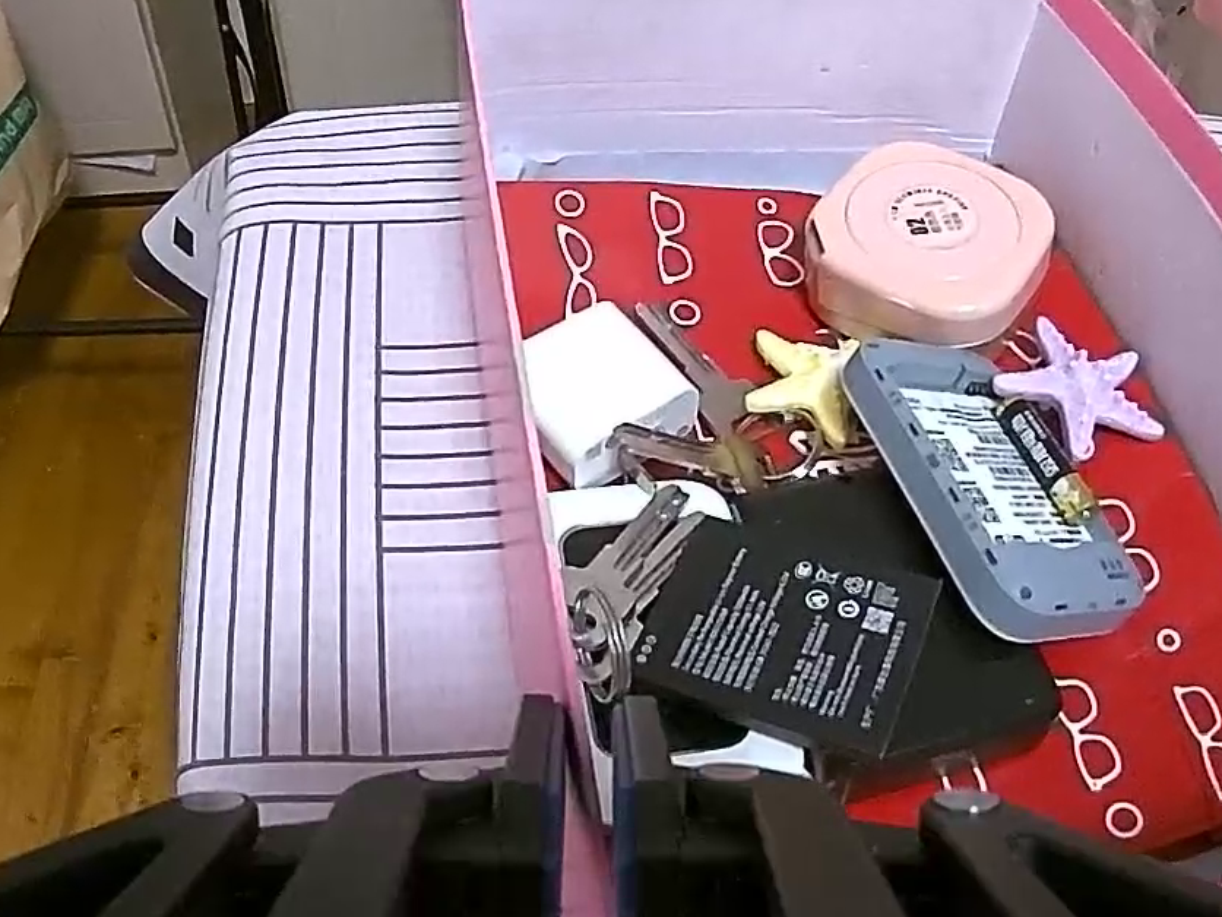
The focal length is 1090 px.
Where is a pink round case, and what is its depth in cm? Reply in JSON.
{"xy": [926, 247], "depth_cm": 31.6}
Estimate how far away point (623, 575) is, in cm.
26.7
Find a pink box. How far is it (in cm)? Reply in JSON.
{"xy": [617, 56], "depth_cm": 33.3}
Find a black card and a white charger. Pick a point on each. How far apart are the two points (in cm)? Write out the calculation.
Black card: at (771, 629), depth ~ 24.7 cm
White charger: at (592, 372), depth ~ 29.8 cm
Difference across the image ~ 7.5 cm
Depth difference = 29.8 - 24.7 = 5.1 cm
Distance = sqrt(difference across the image**2 + depth difference**2) = sqrt(7.5**2 + 5.1**2) = 9.1 cm
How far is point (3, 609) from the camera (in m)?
1.015
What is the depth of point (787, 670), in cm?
23.9
